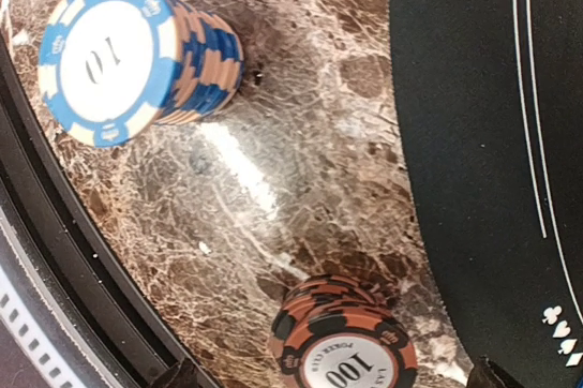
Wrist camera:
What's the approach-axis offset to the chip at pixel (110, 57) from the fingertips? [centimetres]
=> 1 cm.
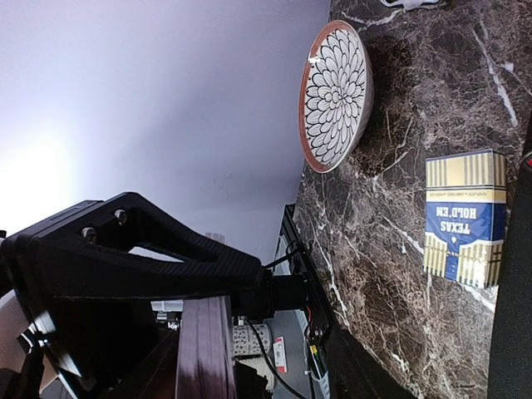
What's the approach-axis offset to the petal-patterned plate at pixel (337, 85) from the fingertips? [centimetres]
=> 34 cm.
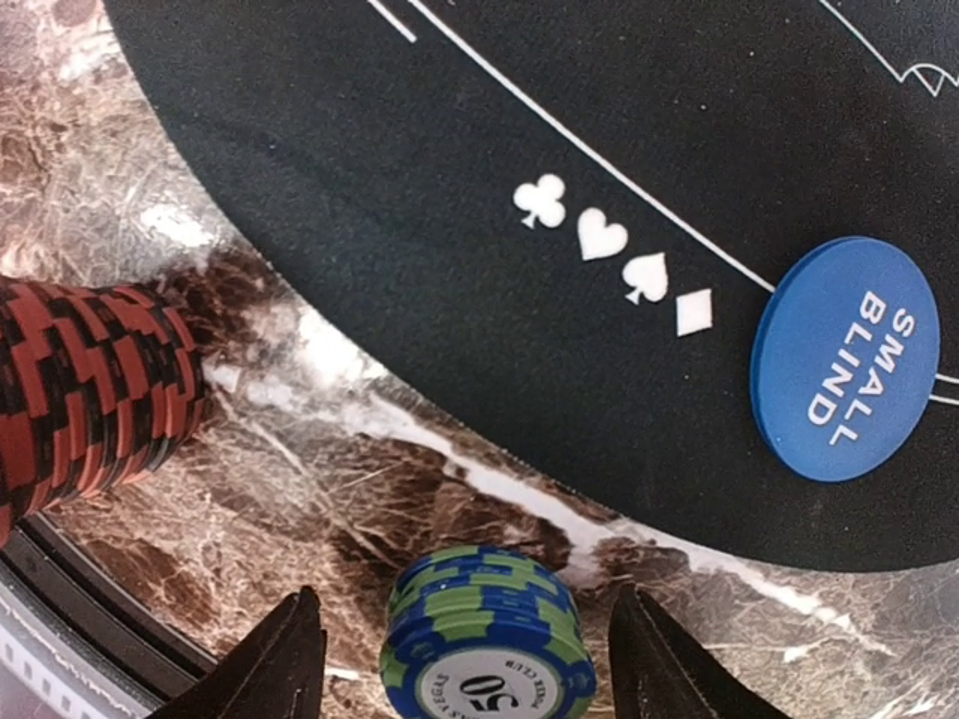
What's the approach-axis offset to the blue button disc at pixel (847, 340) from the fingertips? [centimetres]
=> 1 cm.
